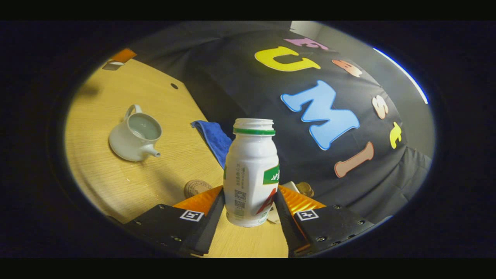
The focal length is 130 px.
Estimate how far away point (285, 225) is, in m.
0.09
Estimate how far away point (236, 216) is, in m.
0.12
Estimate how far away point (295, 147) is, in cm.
49.4
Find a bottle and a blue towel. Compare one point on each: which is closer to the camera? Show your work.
Bottle: at (252, 159), depth ≈ 10.1 cm
Blue towel: at (217, 140), depth ≈ 41.9 cm
Depths: 10.1 < 41.9
Answer: bottle
